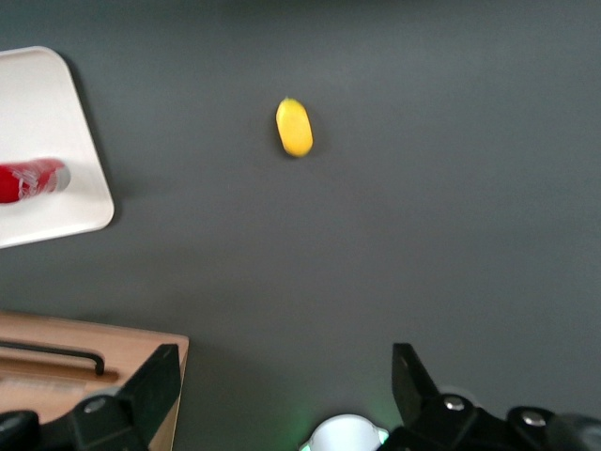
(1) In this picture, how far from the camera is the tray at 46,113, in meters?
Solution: 0.519m
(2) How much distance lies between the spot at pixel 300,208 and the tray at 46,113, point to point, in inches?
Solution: 15.6in
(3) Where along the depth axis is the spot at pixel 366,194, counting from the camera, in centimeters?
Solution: 59.6cm
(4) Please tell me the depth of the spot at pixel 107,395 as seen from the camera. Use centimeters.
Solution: 10.9cm
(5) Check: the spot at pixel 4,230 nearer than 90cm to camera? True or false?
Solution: True
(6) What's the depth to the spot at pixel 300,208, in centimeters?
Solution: 59.0cm
